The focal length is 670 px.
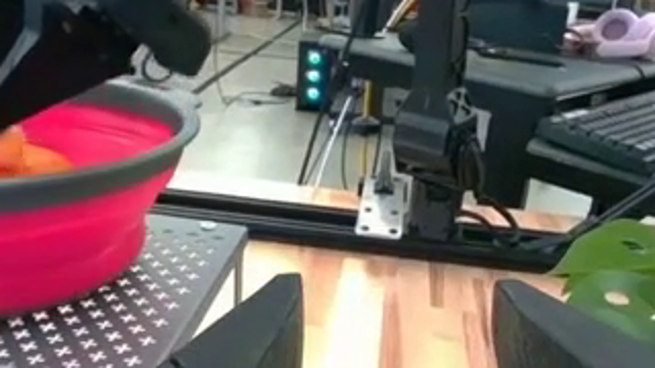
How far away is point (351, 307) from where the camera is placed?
60.1 centimetres

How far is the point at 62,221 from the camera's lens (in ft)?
0.920

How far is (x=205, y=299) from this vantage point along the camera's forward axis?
0.344m

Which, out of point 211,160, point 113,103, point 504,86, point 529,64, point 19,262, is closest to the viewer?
point 19,262

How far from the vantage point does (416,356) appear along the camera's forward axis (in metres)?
0.540

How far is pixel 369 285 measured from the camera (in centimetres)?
64.4

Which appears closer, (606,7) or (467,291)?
(467,291)

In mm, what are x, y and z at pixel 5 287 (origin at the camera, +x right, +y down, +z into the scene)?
(-139, 45, 287)

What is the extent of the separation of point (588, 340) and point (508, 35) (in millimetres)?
1167

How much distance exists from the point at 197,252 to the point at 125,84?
11.5 centimetres

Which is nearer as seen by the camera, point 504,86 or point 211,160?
point 504,86

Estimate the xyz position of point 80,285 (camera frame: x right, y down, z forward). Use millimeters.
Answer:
(-115, 47, 312)

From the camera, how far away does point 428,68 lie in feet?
2.097

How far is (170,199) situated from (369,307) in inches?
11.50

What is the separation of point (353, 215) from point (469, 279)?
6.11 inches

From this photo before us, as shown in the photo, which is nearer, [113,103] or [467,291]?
[113,103]

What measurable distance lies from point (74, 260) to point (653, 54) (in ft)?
3.946

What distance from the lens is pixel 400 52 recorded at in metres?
1.085

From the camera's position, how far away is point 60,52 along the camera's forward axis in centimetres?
31.5

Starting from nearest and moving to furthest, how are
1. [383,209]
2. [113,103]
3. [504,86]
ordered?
[113,103] → [383,209] → [504,86]

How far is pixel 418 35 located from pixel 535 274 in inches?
10.90

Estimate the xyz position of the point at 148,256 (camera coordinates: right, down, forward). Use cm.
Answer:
(-10.1, 4.1, 37.8)

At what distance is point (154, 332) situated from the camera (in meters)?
0.309
